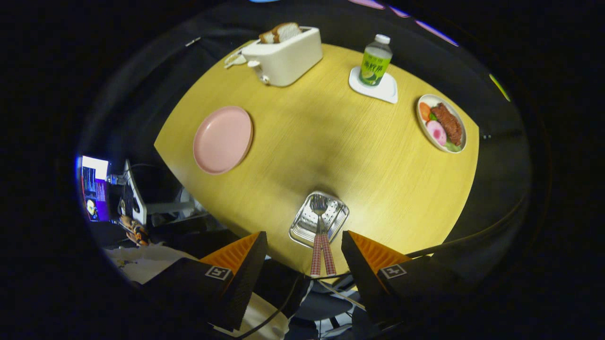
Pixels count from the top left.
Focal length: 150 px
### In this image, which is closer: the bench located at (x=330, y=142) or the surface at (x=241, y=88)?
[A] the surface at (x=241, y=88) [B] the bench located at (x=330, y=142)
B

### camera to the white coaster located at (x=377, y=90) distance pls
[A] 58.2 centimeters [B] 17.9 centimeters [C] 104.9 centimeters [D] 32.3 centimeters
D

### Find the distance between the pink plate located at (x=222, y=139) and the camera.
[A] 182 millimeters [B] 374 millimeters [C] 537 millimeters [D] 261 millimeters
B

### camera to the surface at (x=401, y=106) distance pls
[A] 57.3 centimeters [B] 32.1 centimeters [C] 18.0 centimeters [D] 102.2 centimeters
B

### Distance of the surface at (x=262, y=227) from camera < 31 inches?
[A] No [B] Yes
B

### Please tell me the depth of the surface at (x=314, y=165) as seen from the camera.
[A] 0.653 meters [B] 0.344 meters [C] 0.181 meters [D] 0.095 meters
B

